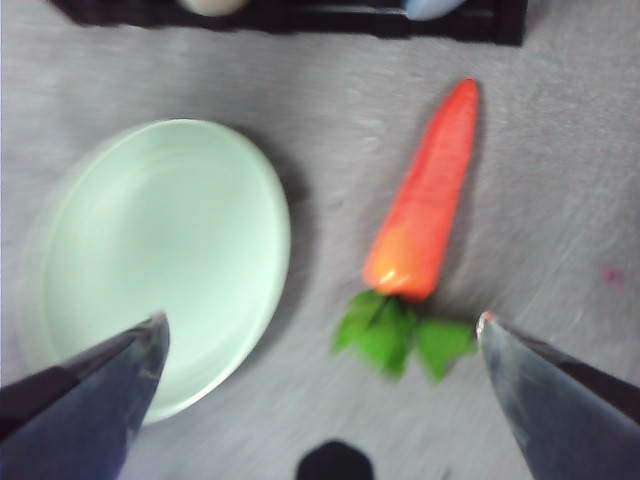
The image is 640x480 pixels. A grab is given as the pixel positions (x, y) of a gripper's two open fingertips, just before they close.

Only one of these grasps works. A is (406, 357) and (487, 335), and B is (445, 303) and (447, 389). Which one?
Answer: B

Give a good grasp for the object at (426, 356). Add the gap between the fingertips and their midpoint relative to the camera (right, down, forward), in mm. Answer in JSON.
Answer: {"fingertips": [[437, 388], [453, 306]], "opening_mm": 44, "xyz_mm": [63, 58, 242]}

